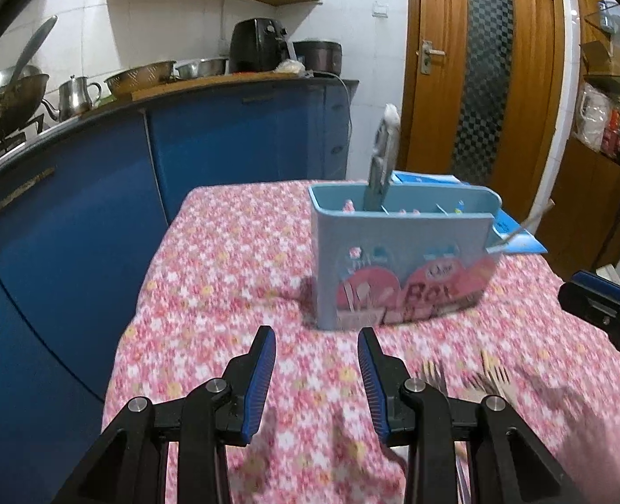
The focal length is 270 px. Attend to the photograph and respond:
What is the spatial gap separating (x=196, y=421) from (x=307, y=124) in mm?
1111

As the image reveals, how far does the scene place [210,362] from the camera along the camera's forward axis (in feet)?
0.66

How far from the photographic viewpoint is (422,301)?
227 mm

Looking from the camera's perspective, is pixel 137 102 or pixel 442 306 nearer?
pixel 442 306

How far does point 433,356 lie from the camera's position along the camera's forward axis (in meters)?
0.20

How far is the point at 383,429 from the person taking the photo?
0.206ft

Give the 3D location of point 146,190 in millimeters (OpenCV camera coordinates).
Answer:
(-334, -128, 477)

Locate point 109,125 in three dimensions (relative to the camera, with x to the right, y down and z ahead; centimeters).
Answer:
(-35.4, -22.7, 34.6)

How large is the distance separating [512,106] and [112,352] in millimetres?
1833

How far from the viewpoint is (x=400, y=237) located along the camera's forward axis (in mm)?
186

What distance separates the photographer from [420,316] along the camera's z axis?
0.24 m

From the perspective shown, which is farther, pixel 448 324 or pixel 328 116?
pixel 328 116

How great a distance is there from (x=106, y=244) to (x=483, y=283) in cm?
59.5

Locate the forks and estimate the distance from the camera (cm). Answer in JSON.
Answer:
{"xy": [493, 374], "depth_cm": 18.3}

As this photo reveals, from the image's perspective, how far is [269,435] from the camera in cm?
15.5

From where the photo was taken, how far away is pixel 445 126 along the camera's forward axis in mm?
1160

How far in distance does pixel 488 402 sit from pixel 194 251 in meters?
0.33

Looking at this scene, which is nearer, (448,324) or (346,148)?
(448,324)
